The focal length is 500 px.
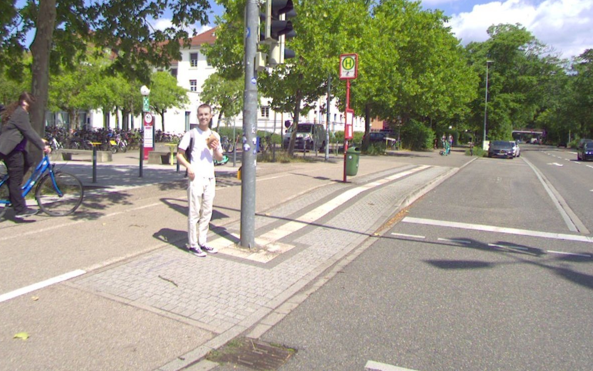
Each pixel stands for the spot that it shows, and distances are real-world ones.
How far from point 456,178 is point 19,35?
1466 centimetres

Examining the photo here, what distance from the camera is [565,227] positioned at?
940 centimetres

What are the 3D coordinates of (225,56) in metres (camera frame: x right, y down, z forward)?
(-2.98, -5.17, 20.15)

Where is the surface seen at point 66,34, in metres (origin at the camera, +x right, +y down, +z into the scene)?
(-6.30, -3.96, 12.67)

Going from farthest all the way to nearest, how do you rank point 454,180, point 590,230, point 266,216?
point 454,180 > point 590,230 > point 266,216

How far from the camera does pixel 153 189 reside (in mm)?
10098

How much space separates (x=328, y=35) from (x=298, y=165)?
5.22m

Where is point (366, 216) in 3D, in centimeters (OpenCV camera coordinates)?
(121, 51, 911)

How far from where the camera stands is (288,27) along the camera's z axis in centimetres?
640

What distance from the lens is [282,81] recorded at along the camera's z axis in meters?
19.2

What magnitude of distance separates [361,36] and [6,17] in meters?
13.0

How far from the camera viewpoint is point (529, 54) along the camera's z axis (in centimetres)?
6653

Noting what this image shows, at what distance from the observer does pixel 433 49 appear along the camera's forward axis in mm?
31682

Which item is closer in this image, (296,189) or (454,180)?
(296,189)

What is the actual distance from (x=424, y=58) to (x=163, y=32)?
72.9 ft

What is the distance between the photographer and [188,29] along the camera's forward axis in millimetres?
10871

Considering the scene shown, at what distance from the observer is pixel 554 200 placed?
43.2 ft

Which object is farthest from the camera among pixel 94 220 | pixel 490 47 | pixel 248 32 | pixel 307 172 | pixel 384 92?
pixel 490 47

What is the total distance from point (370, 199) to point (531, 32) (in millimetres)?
62684

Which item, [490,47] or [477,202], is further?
[490,47]

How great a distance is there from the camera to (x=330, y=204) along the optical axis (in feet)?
32.4

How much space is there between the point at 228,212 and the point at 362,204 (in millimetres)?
2856

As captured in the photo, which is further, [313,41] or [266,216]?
[313,41]
